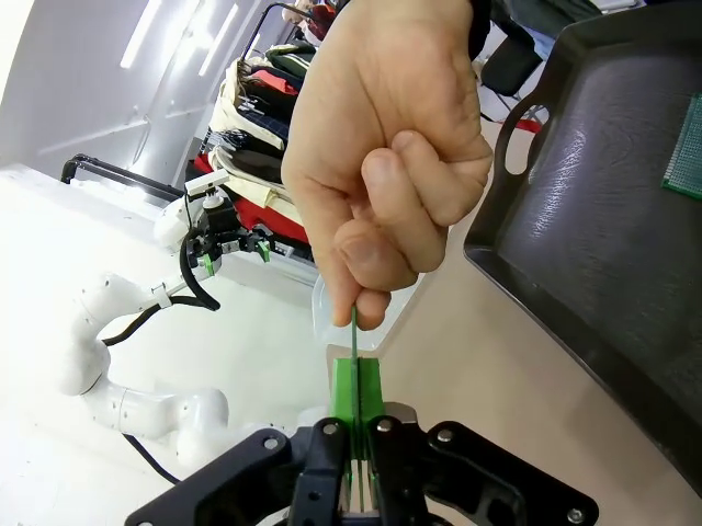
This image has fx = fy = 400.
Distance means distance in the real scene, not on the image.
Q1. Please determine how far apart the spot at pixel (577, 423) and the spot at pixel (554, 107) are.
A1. 28.3 cm

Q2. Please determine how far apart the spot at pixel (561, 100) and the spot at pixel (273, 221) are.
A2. 173.5 cm

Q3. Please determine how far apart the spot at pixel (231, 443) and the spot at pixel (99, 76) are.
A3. 268.4 cm

